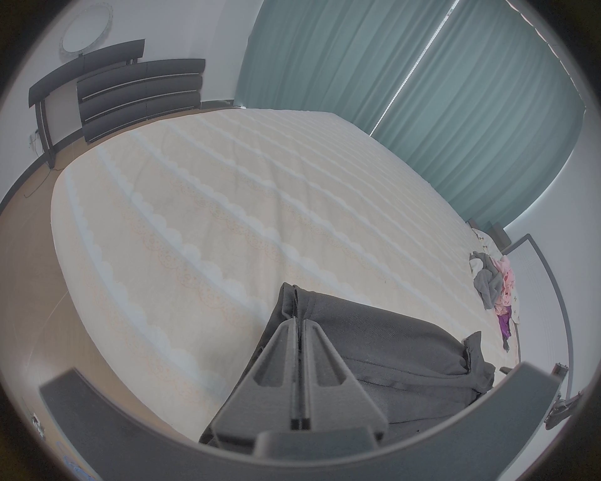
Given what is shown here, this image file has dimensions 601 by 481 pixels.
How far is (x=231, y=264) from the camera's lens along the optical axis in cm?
15.7

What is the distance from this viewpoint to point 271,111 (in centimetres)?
51.9

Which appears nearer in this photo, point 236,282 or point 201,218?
point 236,282

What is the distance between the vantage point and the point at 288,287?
16.2 cm

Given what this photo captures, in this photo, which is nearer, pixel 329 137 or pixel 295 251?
pixel 295 251

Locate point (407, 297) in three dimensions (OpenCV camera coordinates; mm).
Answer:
(176, 93, 227)

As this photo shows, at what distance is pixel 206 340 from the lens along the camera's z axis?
11.1 cm

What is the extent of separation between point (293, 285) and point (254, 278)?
4.2 centimetres

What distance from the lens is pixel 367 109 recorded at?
1105 mm

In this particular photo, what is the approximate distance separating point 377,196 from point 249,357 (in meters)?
0.416

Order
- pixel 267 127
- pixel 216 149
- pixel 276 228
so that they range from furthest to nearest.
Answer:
pixel 267 127 → pixel 216 149 → pixel 276 228

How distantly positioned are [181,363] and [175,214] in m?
0.152

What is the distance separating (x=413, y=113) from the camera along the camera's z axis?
938 mm

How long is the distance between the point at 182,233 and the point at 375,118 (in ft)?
5.342

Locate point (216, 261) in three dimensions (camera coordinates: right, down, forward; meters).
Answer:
(-0.083, 0.021, 0.152)

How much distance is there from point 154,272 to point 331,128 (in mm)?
824

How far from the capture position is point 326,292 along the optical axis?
183mm

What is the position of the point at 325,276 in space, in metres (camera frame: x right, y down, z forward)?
(0.032, 0.044, 0.195)

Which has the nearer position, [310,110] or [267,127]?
[267,127]

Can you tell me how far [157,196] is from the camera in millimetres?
161

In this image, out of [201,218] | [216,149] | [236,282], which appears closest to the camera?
[236,282]

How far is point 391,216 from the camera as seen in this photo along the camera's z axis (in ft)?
1.153

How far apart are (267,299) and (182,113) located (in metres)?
1.966
